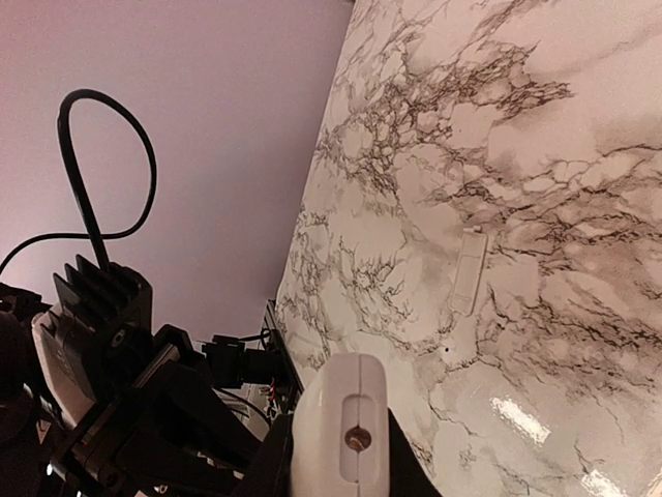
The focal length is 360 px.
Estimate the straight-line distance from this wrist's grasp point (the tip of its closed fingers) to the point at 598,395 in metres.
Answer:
0.134

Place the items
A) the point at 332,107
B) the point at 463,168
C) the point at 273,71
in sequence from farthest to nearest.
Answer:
the point at 273,71 > the point at 332,107 > the point at 463,168

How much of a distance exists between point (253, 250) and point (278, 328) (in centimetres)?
18.1

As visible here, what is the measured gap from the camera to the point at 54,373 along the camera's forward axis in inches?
3.99

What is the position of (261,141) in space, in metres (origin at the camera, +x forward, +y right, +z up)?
(0.705, -0.127, 0.215)

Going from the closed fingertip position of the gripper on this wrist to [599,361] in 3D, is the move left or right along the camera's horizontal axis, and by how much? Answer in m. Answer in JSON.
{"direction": "right", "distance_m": 0.130}

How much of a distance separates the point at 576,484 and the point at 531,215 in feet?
0.503

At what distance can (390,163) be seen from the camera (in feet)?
1.233

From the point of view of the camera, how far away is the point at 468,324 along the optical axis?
0.224 meters

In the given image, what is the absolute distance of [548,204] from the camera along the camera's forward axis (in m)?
0.177

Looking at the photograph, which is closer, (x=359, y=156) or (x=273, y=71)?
(x=359, y=156)

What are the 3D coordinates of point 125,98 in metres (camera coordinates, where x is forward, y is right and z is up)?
(0.607, -0.401, 0.299)

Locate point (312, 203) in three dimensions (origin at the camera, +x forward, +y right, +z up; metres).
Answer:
(0.618, -0.017, 0.074)

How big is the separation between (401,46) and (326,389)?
1.432 feet

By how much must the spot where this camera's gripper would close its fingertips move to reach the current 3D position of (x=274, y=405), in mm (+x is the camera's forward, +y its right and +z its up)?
(507, -90, -238)

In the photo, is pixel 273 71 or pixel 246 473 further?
pixel 273 71

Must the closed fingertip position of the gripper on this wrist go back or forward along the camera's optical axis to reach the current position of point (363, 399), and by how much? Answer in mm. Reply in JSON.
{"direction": "back", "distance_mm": 25}

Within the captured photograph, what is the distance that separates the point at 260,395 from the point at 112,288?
27.94 inches

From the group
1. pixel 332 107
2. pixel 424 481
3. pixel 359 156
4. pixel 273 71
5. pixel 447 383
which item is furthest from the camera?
pixel 273 71

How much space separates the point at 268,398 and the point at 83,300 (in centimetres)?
62.6

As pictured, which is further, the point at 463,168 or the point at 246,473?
the point at 463,168

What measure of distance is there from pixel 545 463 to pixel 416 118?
31.5 centimetres

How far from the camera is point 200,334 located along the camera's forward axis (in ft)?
2.520

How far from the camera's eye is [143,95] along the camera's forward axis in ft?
2.026

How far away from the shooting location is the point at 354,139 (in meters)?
0.488

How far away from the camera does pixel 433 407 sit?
0.771 feet

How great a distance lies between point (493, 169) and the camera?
225mm
